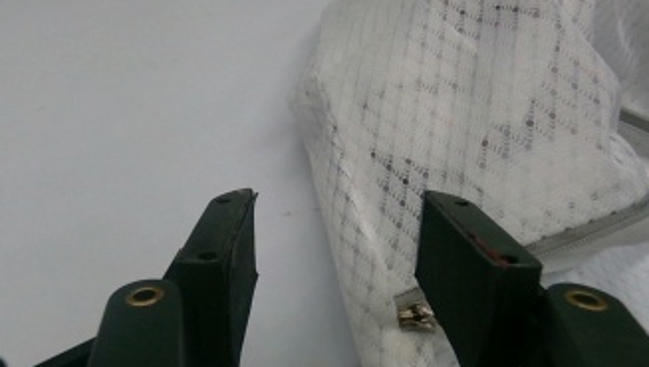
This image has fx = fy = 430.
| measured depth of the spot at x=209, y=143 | 21.7 centimetres. |
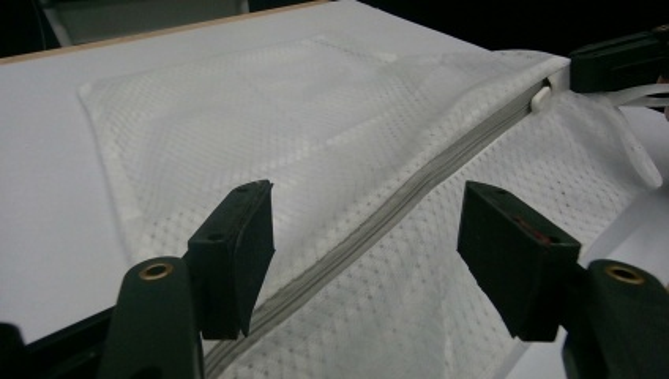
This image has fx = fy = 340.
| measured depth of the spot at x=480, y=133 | 20.9 centimetres. |
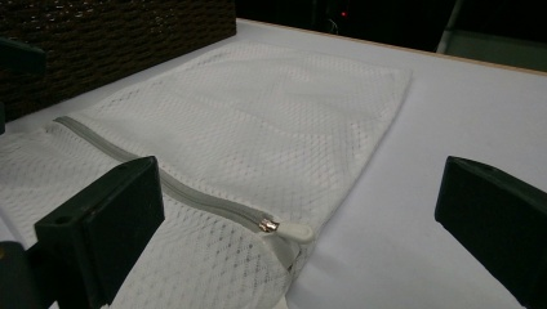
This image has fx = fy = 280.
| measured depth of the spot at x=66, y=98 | 32.2 centimetres. |
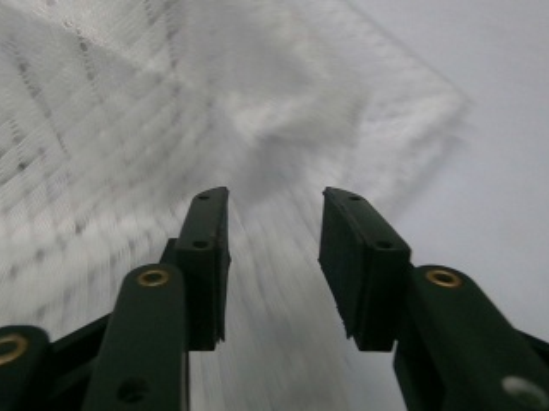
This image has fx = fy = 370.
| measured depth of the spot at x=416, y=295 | 6.7 centimetres. |
